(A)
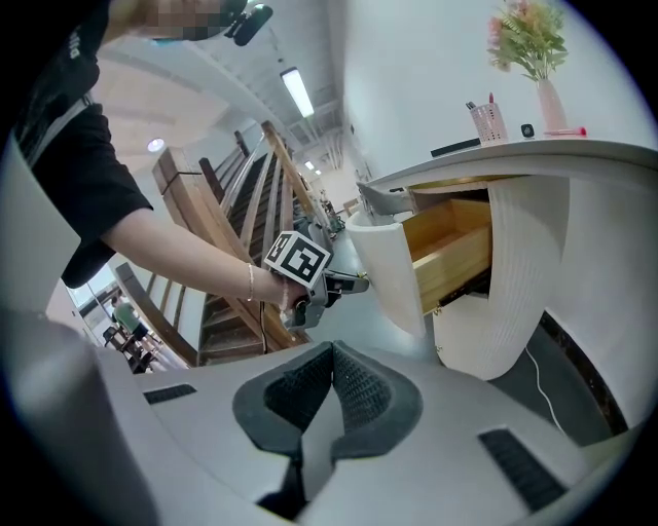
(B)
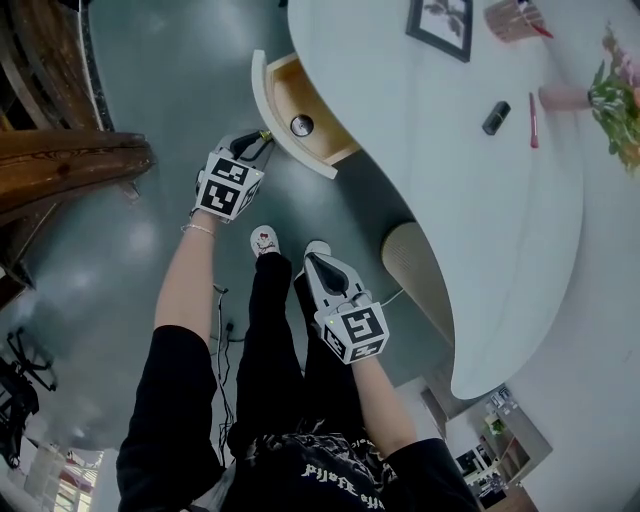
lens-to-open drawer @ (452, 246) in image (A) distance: 209 mm
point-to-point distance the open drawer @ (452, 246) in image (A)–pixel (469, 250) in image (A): 39 mm
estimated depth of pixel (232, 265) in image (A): 208 mm
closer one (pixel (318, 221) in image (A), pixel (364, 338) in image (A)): Pixel (364, 338) in image (A)
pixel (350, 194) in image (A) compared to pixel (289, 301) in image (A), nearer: Pixel (289, 301) in image (A)
